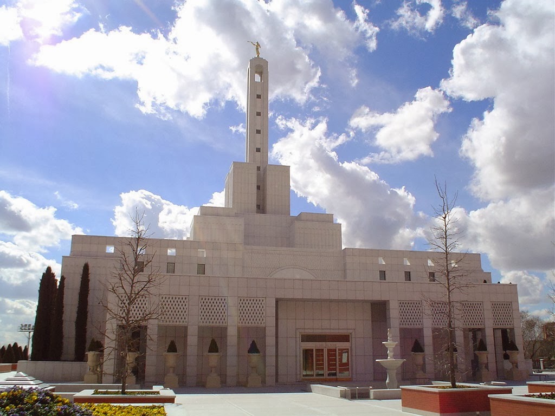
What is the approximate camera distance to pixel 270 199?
52969 mm

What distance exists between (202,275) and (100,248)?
1661 cm

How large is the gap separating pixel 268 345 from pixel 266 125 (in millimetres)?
32752

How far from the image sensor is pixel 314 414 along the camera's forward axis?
16656mm

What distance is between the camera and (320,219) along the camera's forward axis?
50344mm

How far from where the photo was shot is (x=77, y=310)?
3941 cm

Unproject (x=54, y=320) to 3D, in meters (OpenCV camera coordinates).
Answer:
(-16.31, 8.26, 38.03)

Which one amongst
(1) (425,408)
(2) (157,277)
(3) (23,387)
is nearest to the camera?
(3) (23,387)

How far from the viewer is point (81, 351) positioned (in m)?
37.5

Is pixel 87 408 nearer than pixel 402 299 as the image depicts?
Yes

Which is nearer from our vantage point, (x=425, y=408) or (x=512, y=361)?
(x=425, y=408)

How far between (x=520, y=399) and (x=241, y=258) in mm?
32312

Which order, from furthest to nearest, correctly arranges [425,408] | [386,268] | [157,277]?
[386,268] → [157,277] → [425,408]

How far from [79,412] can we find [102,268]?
3349cm

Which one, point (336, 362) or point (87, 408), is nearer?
point (87, 408)

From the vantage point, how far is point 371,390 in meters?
21.6

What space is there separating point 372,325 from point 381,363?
849cm

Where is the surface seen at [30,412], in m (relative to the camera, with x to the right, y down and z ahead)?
(-4.12, 3.42, 8.69)

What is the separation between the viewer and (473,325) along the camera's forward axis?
1288 inches

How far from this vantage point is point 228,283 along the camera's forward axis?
99.7 feet

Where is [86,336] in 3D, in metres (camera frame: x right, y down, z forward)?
(-14.19, 9.56, 38.62)

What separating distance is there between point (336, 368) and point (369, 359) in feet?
7.24

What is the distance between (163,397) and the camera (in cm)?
1652
